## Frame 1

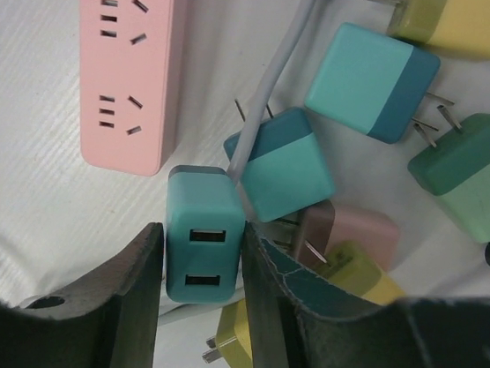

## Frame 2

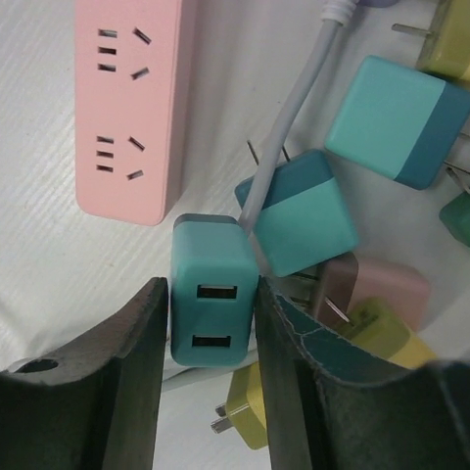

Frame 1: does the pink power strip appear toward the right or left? left
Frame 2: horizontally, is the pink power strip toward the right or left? left
